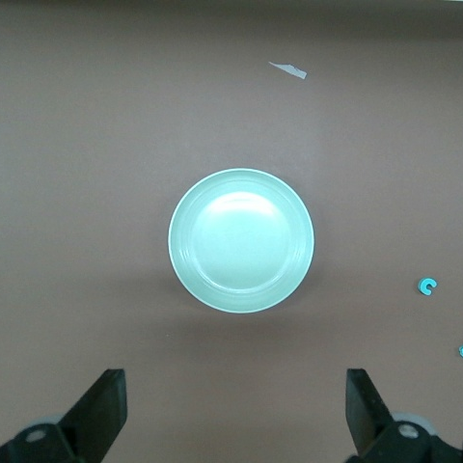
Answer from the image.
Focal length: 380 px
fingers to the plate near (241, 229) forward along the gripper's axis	36.6 centimetres
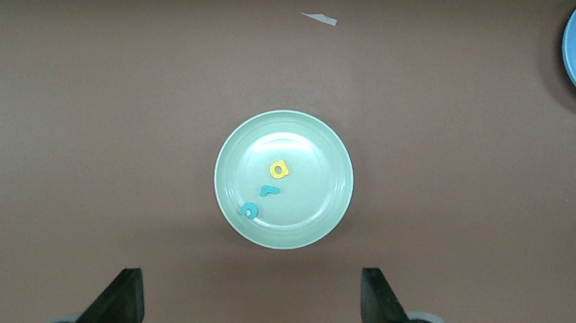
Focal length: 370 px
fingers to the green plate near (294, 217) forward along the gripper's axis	36.9 centimetres
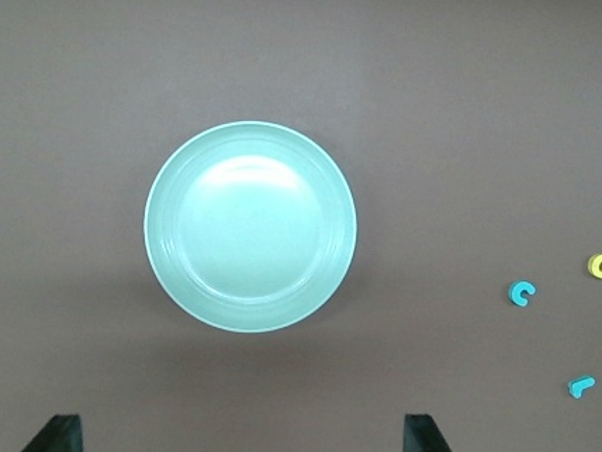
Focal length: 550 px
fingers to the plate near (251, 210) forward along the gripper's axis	36.5 centimetres
